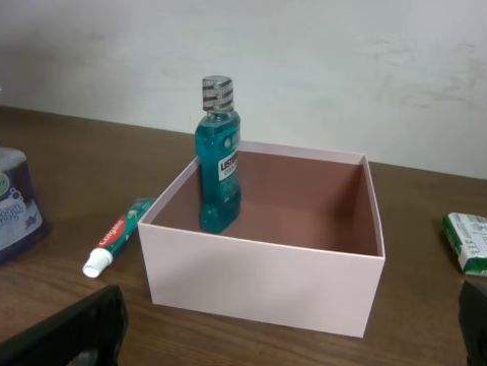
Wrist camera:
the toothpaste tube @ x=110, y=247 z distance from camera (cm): 33.8
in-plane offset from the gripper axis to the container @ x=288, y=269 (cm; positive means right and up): (0.3, -9.5)
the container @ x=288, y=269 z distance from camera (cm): 25.2
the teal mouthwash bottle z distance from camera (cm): 33.4
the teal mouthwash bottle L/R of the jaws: left
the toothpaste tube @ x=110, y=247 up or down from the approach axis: down
